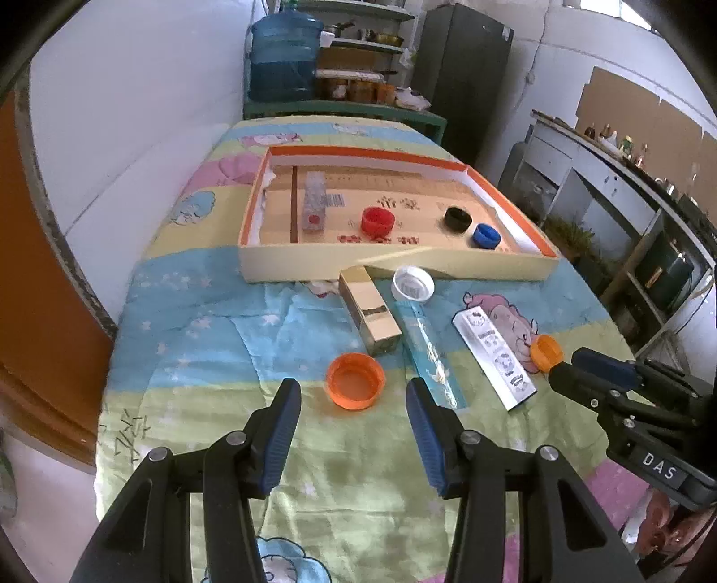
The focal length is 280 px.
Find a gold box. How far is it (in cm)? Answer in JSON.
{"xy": [370, 310], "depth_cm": 16.7}
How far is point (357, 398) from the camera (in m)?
0.141
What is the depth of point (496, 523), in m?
0.042
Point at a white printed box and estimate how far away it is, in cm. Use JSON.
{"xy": [493, 359], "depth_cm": 16.2}
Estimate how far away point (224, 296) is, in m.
0.176
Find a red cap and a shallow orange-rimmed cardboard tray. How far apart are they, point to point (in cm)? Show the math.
Red cap: at (377, 221), depth: about 25.0 cm
Shallow orange-rimmed cardboard tray: at (395, 269), depth: about 20.0 cm
Offset across the image: about 5.5 cm
Depth offset = 25.0 - 20.0 = 5.0 cm
Straight-line distance = sqrt(offset across the image^2 + depth offset^2) = sqrt(5.5^2 + 5.0^2) = 7.4 cm
